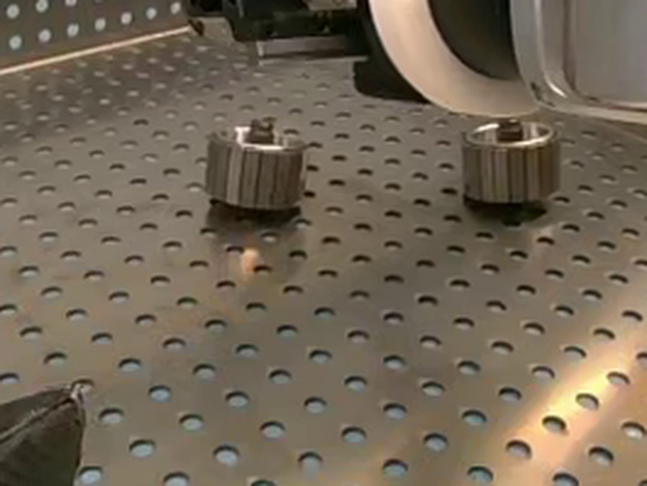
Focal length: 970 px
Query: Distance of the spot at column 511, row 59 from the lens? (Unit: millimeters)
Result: roughly 209 mm
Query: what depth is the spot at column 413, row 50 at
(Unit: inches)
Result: roughly 8.6 in
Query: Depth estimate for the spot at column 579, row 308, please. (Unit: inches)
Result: roughly 12.7 in
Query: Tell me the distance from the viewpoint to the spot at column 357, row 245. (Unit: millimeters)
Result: roughly 344 mm
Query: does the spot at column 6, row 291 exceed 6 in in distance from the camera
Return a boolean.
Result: true
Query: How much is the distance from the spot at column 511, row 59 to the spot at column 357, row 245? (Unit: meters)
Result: roughly 0.144 m
